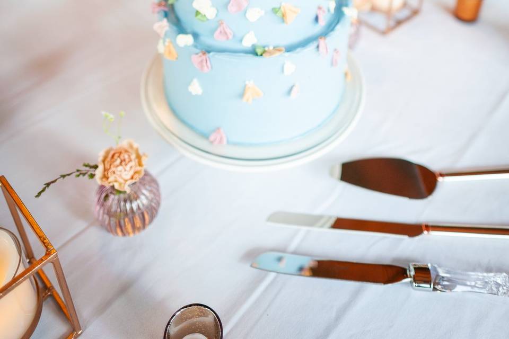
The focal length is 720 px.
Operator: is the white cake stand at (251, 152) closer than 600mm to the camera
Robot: no
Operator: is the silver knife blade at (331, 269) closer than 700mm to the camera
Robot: no
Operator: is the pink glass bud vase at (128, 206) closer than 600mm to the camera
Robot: no
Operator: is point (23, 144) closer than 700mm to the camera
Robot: no
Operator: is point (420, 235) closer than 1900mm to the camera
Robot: yes
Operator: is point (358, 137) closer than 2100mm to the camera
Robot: yes
